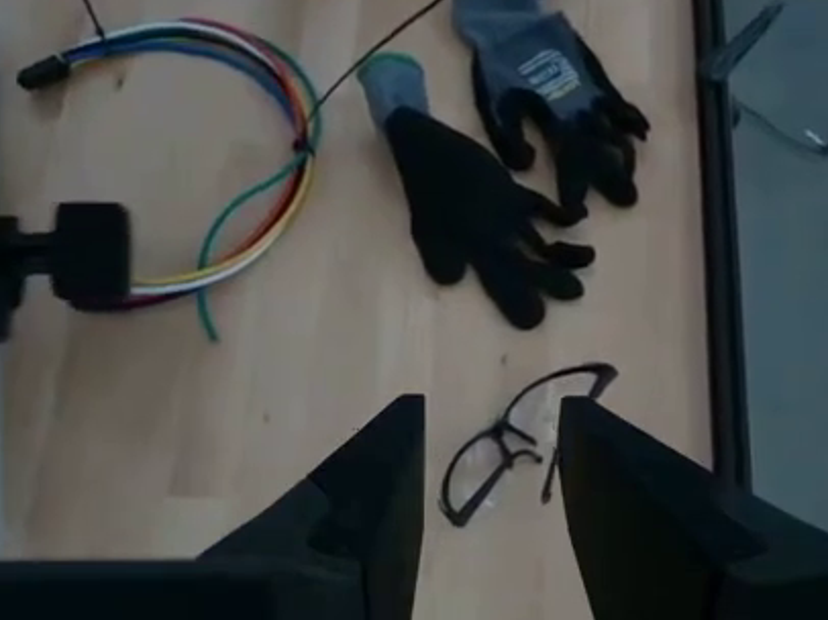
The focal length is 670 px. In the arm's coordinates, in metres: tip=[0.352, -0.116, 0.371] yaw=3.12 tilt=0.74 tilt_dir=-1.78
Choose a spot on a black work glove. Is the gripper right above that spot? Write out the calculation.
Black work glove: pixel (476, 209)
Spot straight below the gripper: (353, 526)
Error right in the picture ≈ 0.077 m
Error up in the picture ≈ 0.220 m
Picture right, in the arm's axes = (cos(yaw), sin(yaw)) = (cos(3.12), sin(3.12)) = (-1.000, 0.022)
Picture up, in the arm's axes = (-sin(yaw), cos(yaw)) = (-0.022, -1.000)
Move = error right × picture right + error up × picture up = 0.077 × (-1.000, 0.022) + 0.220 × (-0.022, -1.000) = (-0.082, -0.218) m
Goal = tip + move = (0.352, -0.116) + (-0.082, -0.218) = (0.270, -0.334) m
Length of the move = √((-0.082)² + (-0.218)²) = 0.233 m
Lined up (within 0.02 m)? 0.233 ≥ 0.02, so no
